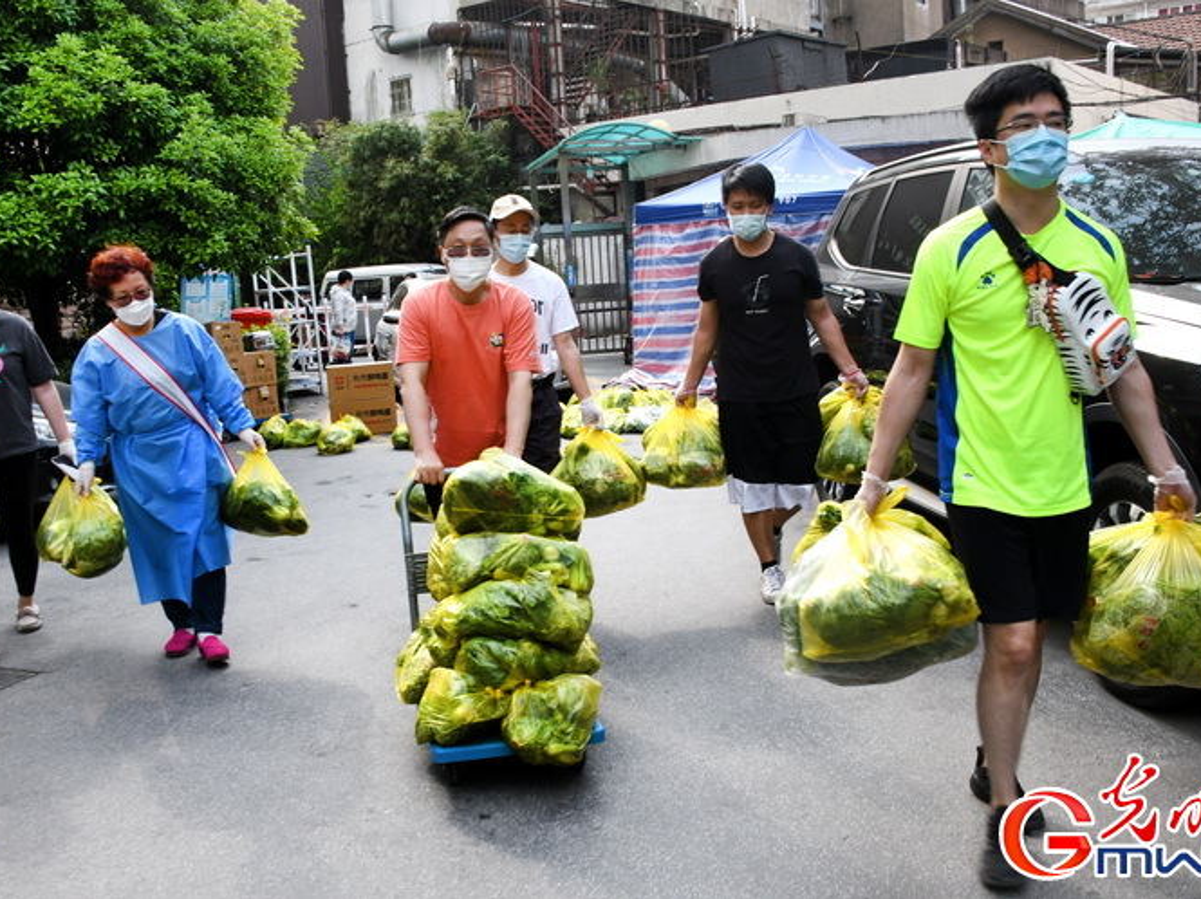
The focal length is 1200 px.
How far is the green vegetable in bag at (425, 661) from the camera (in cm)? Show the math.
Opposite edges: (444, 641), (397, 696)
True span ≈ 25.5 cm
Span in the image = √((444 − 397)² + (696 − 641)²) = 72 px
Depth = focal length × true span ÷ span in the image = 1200 × 25.5 ÷ 72 = 425.0 cm
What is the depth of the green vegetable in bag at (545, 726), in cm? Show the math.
Opposite edges: (502, 721), (597, 721)
True span ≈ 30.8 cm
Span in the image = 597 − 502 = 95 px
Depth = focal length × true span ÷ span in the image = 1200 × 30.8 ÷ 95 = 389.1 cm
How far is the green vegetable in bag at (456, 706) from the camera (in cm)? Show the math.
Opposite edges: (417, 705), (508, 705)
True span ≈ 30.1 cm
Span in the image = 508 − 417 = 91 px
Depth = focal length × true span ÷ span in the image = 1200 × 30.1 ÷ 91 = 396.9 cm
